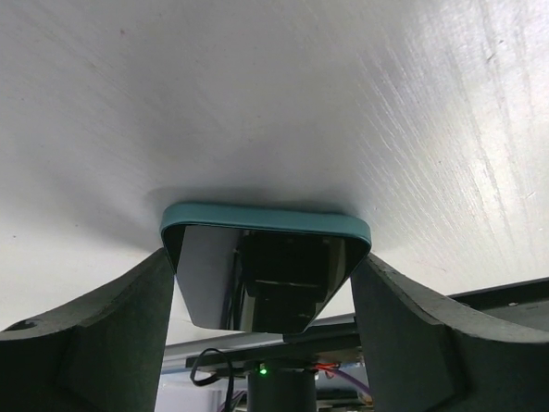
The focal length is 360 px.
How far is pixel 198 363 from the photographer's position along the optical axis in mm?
355

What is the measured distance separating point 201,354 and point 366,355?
0.231 metres

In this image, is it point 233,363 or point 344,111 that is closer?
point 344,111

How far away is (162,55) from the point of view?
0.069m

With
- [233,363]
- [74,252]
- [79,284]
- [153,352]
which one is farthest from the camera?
[233,363]

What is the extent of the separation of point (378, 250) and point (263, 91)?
0.322 ft

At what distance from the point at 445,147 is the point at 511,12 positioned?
3.7 cm

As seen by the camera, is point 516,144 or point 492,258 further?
point 492,258

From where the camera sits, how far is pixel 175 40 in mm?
66

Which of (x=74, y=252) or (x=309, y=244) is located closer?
(x=309, y=244)

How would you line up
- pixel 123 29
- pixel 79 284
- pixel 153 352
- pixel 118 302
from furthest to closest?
pixel 79 284 > pixel 153 352 > pixel 118 302 > pixel 123 29

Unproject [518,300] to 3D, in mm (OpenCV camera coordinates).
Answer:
(144, 56, 213)

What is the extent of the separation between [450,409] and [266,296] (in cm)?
10.5

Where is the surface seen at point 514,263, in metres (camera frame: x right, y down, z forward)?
(0.113, 0.027, 0.170)

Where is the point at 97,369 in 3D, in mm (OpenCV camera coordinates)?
(-38, 36, 77)

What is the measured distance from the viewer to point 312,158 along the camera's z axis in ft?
0.321

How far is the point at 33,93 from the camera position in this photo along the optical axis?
0.076 meters

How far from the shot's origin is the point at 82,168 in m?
0.099

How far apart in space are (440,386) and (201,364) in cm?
32.4

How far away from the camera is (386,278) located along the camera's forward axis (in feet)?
0.354

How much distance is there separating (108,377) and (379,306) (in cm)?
7.8

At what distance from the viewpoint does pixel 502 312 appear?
22.2 cm

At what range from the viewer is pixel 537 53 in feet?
0.231
